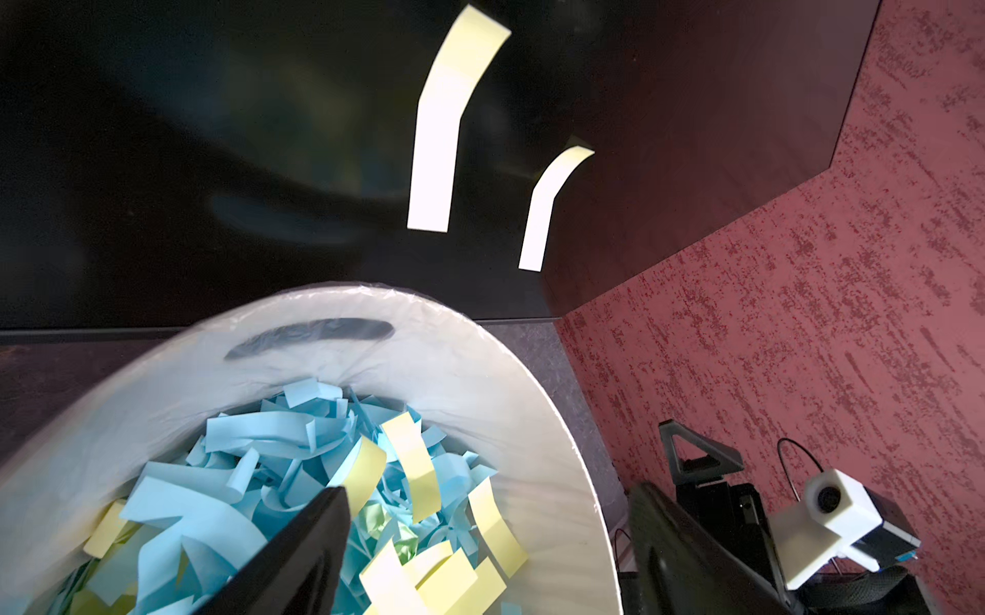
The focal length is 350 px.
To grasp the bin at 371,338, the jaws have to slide left.
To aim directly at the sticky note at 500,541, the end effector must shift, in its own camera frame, down.
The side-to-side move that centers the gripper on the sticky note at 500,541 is eight millimetres to the right.
